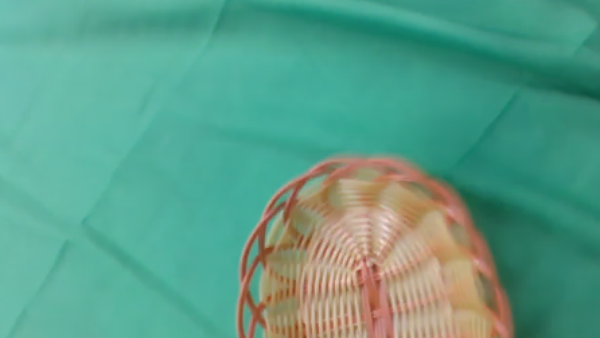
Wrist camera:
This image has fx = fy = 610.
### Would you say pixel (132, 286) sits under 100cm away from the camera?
Yep

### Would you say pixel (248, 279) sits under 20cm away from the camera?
Nope

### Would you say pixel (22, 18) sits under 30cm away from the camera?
Nope

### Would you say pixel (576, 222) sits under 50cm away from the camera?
Yep

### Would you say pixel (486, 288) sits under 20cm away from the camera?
Nope

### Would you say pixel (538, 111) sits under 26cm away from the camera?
Nope

